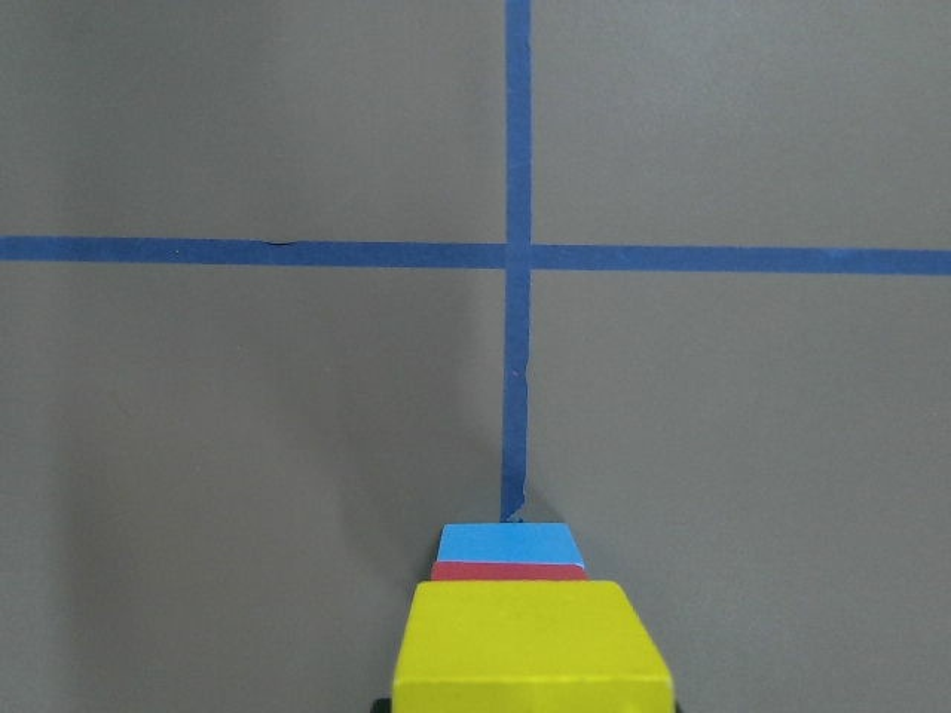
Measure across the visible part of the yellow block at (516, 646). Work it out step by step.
True size ≈ 5.4 cm
Edge pixels: (401, 646), (654, 646)
Apparent size = 654 - 401 = 253 px
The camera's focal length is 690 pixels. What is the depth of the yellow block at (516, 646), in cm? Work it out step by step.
Depth = focal length × true size / apparent size = 690 × 5.4 / 253 = 14.7 cm
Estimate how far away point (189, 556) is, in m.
0.283
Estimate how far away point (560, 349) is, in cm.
27.8
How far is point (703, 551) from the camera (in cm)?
28.0
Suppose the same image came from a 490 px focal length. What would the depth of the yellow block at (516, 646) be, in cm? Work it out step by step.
Depth = focal length × true size / apparent size = 490 × 5.4 / 253 = 10.5 cm
